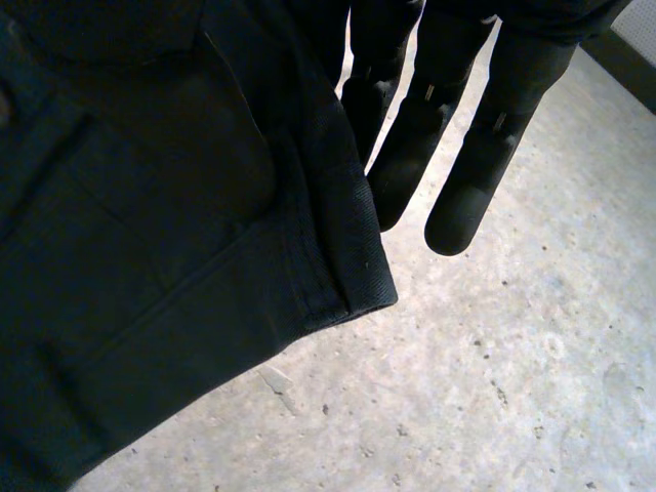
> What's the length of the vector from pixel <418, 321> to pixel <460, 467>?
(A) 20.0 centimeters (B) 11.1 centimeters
A
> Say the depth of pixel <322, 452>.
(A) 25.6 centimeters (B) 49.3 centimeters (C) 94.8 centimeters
B
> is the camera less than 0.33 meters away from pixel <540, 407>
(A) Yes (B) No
B
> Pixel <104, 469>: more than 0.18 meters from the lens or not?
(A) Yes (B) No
A
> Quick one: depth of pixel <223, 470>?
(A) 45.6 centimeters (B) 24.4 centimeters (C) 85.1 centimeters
A
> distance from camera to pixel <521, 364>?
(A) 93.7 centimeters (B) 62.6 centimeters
B
